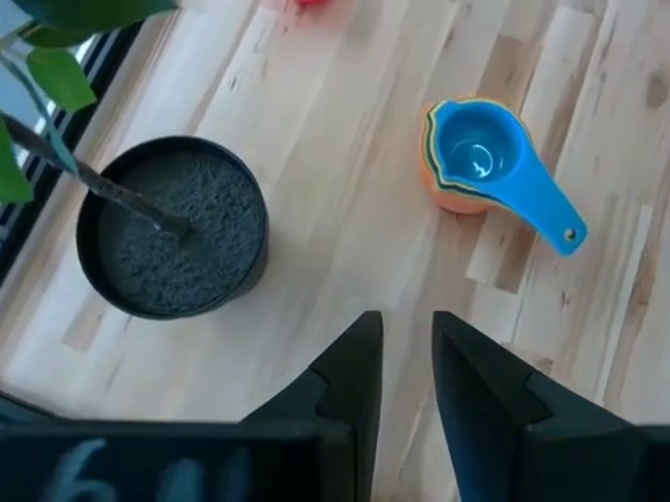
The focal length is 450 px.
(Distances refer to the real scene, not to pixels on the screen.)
**Question:** Report the point-to-point distance between the point at x=425, y=279 and the point at x=122, y=184.
**Answer:** ~23.4 cm

**Question:** Let me know the depth of the point at x=425, y=279.
**Answer:** ~37.0 cm

**Question:** In the actual world, the point at x=402, y=459 is how far from the point at x=505, y=318?
**Answer:** ~13.8 cm

**Question:** Tell me how far it is between the point at x=411, y=439 and the point at x=412, y=183.
**Answer:** ~21.0 cm

**Question:** please estimate depth for the point at x=158, y=193
**Answer:** ~31.5 cm

**Question:** depth of the point at x=412, y=183
**Answer:** ~38.8 cm

**Question:** What's the camera's distance to the point at x=402, y=459?
**Answer:** ~34.4 cm

